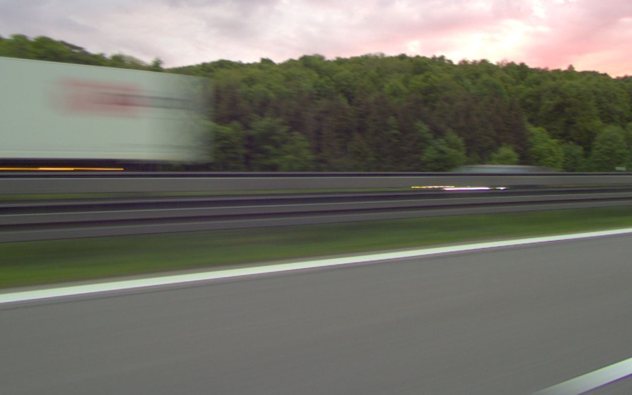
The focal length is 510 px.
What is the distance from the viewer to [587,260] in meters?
8.49

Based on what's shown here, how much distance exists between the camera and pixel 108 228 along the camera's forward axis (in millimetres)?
6379

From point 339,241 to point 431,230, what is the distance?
2418 millimetres

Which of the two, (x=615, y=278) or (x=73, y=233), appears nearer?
(x=73, y=233)

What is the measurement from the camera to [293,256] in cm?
754

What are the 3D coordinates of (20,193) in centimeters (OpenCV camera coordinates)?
(-356, -4, 586)

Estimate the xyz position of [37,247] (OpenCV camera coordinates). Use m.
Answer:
(-3.55, 0.61, 6.26)

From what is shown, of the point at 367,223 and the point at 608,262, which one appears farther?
the point at 367,223

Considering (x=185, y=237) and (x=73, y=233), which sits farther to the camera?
(x=185, y=237)

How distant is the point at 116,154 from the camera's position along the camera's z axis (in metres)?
14.5

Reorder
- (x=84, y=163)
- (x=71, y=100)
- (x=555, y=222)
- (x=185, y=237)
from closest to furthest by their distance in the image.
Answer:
1. (x=185, y=237)
2. (x=555, y=222)
3. (x=71, y=100)
4. (x=84, y=163)

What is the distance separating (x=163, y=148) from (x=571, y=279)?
38.7 ft

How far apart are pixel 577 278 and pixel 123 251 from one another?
19.3 feet

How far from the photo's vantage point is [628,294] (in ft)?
21.1

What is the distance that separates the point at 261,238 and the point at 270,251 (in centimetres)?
128

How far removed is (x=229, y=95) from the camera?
1667 cm

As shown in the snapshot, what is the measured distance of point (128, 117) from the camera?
14.6 meters

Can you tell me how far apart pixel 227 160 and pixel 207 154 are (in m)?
0.80

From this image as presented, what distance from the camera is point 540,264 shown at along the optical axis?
783 cm

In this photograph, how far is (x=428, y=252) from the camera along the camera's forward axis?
8.47m

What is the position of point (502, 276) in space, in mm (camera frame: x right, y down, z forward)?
(2377, 968, 6975)

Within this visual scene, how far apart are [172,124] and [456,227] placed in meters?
8.95

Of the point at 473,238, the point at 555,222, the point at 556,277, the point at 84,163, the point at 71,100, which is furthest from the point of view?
the point at 84,163
